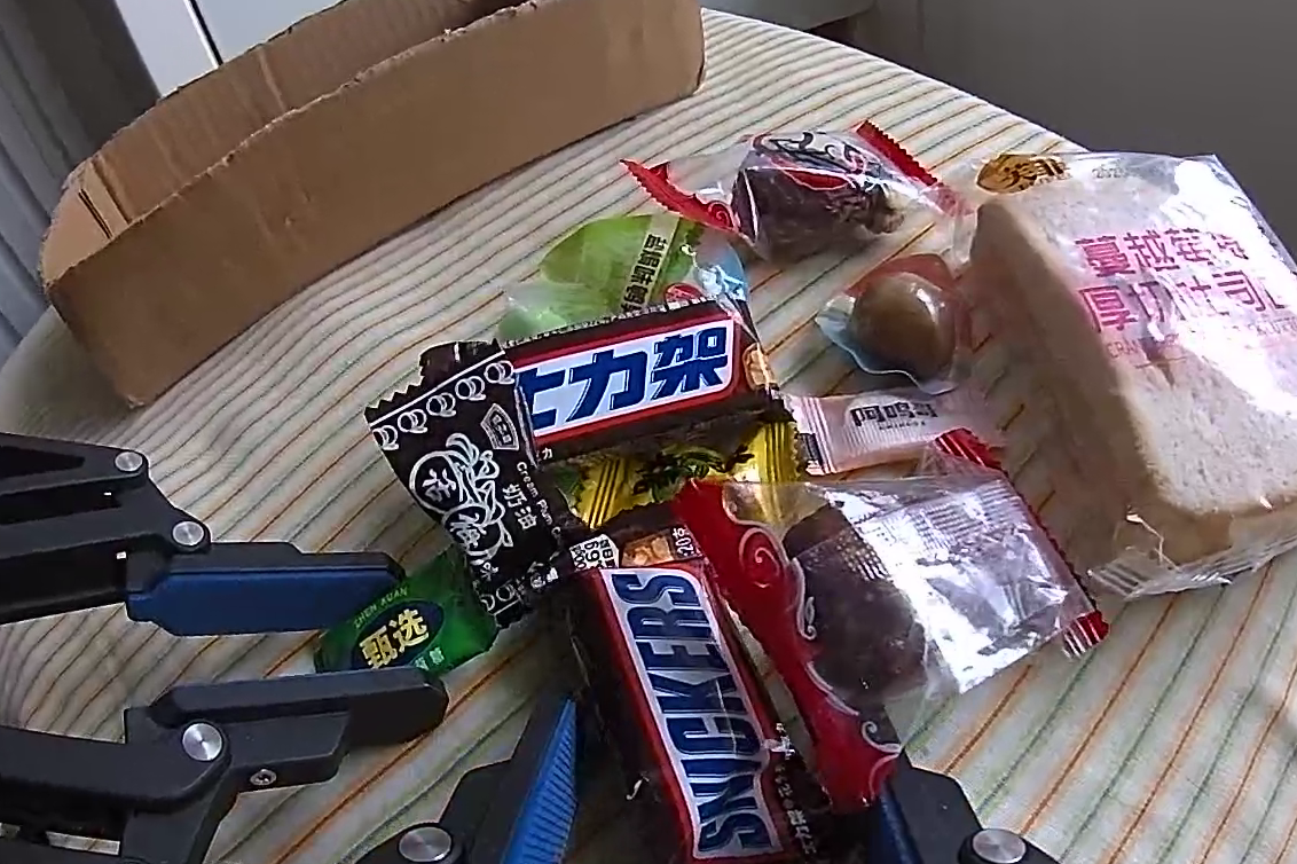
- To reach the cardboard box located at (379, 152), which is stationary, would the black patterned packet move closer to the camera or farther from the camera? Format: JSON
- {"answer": "farther"}
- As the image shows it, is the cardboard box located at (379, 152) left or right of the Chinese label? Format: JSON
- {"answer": "left"}
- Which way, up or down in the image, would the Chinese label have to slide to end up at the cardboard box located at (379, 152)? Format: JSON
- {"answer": "up"}
